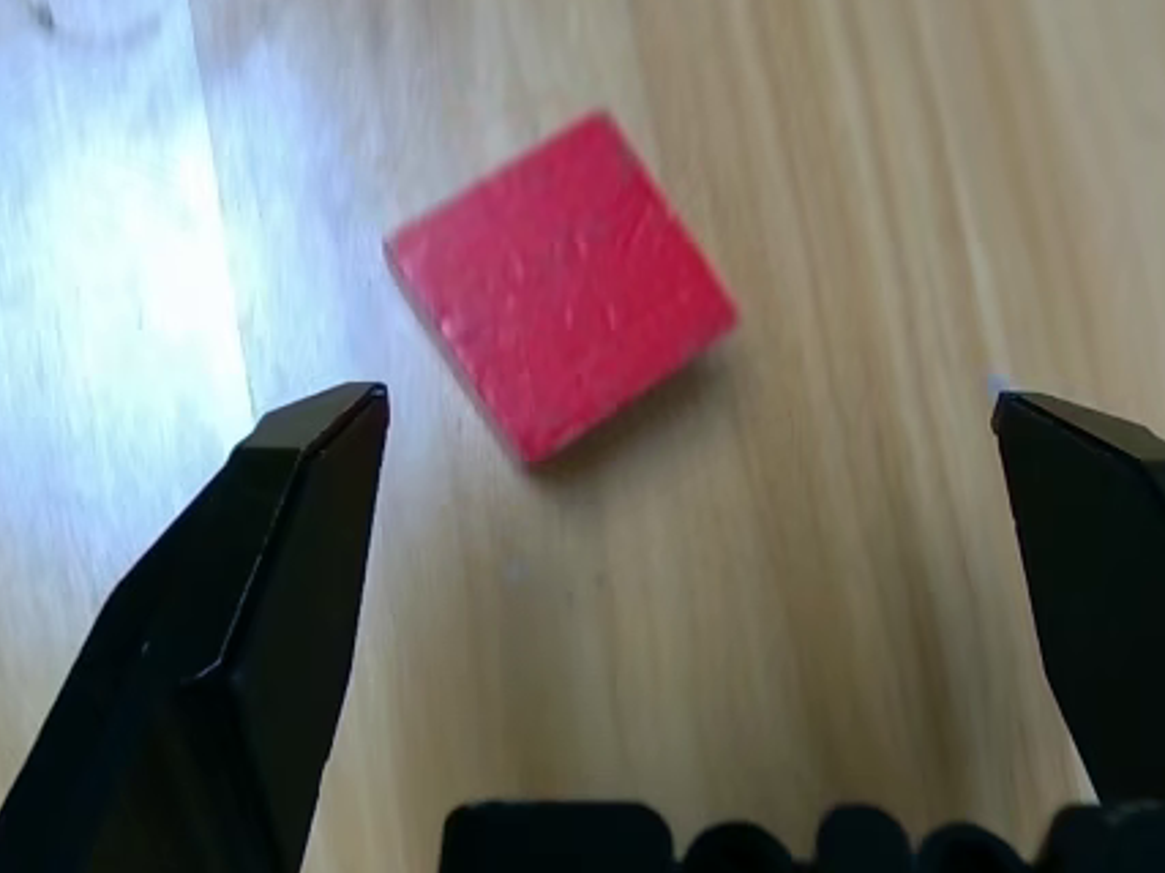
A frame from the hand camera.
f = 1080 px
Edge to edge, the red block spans 4 centimetres.
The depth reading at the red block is 16 centimetres.
